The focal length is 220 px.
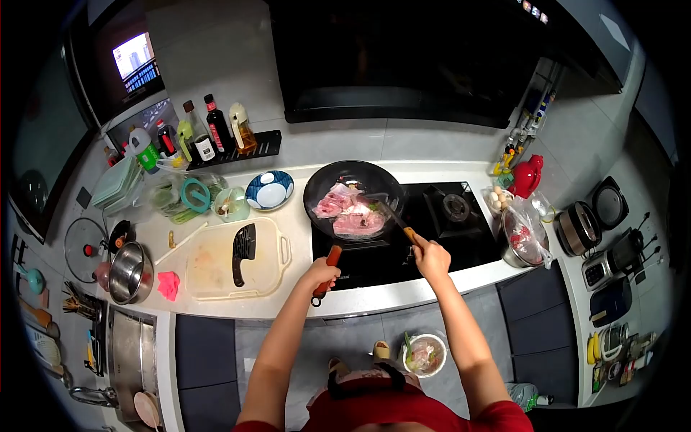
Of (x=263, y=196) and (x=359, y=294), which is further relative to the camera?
(x=263, y=196)

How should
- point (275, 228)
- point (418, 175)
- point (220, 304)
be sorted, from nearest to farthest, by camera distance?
point (220, 304) < point (275, 228) < point (418, 175)

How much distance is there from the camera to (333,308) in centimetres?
67.7

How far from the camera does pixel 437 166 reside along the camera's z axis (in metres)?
0.982

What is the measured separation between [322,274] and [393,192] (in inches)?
15.13

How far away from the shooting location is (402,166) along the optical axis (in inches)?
37.36

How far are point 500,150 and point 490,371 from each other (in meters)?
1.041

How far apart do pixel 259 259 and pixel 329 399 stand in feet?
1.693

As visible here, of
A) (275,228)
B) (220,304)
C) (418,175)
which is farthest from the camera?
(418,175)

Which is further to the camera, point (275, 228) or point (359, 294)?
point (275, 228)

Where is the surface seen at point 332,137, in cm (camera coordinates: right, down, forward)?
(-5.4, -32.7, 86.2)

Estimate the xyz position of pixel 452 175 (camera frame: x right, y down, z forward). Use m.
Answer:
(0.518, -0.204, 0.971)

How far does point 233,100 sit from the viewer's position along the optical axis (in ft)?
1.895

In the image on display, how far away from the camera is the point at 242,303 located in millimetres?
648

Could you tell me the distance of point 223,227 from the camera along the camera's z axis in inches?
31.36

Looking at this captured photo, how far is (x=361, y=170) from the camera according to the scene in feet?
2.324

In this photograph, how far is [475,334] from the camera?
0.333m

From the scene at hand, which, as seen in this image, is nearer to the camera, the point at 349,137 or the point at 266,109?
the point at 266,109

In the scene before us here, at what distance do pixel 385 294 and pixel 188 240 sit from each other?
2.650 ft

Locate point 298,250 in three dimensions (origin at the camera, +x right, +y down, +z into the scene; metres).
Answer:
(-0.168, 0.115, 0.774)

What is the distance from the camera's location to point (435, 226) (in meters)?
0.836

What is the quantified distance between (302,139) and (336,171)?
0.828 feet

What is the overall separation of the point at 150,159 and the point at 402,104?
1.212 metres
